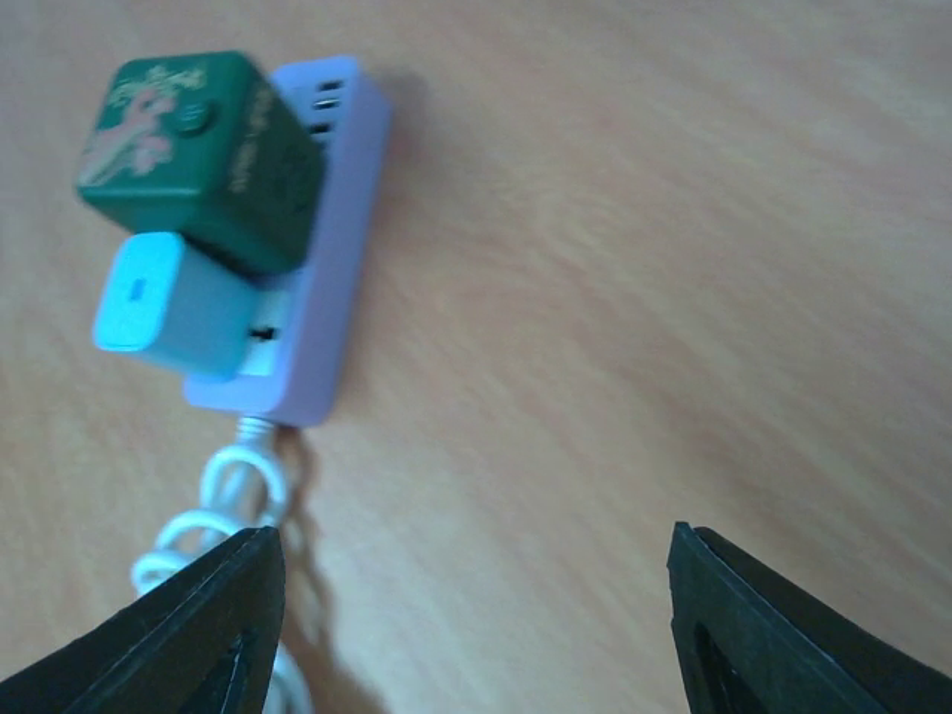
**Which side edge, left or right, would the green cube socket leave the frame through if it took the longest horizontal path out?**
Right.

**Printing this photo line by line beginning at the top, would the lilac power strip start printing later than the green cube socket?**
Yes.

